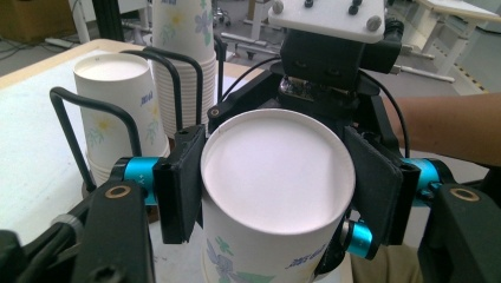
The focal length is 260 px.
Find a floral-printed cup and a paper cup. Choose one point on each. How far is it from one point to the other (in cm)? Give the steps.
Floral-printed cup: pixel (183, 34), depth ≈ 24.8 cm
Paper cup: pixel (277, 165), depth ≈ 8.5 cm
Offset across the image ≈ 13.4 cm
Depth offset = 24.8 - 8.5 = 16.3 cm
Distance = √(offset across the image² + depth offset²) = √(13.4² + 16.3²) = 21.1 cm
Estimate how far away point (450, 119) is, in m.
0.248
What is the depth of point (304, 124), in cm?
9.7
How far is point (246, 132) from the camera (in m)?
0.094
